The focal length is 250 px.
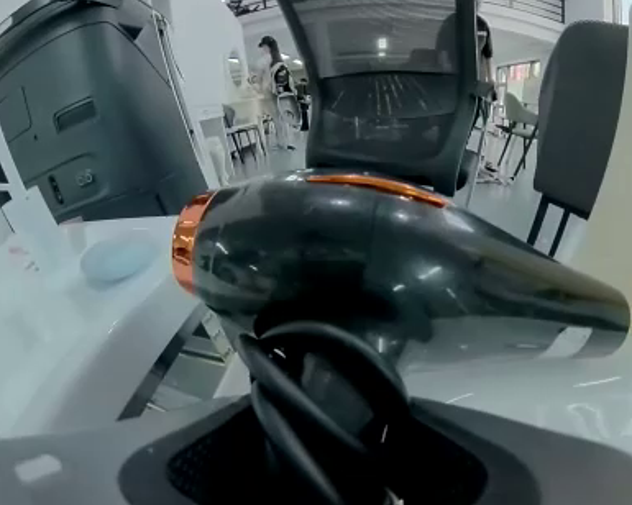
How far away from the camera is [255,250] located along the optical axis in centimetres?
8.9

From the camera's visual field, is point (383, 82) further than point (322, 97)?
No

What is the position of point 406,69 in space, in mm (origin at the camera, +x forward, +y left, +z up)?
(499, -208, 437)

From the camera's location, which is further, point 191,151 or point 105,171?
point 191,151

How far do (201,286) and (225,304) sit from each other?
14 millimetres

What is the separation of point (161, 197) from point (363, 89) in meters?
0.630

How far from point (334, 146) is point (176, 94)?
1.853ft

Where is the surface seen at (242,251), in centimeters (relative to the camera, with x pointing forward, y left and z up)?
(9.1, 2.8, 0.1)

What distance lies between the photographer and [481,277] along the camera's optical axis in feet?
0.261

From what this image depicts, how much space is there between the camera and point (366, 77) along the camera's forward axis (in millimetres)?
566

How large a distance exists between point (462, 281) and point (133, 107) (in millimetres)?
781

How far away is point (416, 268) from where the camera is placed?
0.265ft

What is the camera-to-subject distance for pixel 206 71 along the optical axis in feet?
7.615

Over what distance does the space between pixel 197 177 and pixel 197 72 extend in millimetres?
2202

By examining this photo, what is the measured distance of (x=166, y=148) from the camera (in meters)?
0.658

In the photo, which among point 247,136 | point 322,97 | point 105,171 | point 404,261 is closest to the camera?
point 404,261

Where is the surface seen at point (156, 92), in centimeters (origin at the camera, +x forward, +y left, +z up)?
(59.3, 46.2, 47.3)

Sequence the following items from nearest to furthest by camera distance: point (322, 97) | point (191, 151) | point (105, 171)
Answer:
point (105, 171) → point (322, 97) → point (191, 151)

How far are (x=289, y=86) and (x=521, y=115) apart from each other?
9.099 ft

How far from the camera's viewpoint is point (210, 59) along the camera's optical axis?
94.04 inches

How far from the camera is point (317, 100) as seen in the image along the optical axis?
0.686 meters

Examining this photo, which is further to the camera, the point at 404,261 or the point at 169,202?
the point at 169,202

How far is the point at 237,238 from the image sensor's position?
92 mm
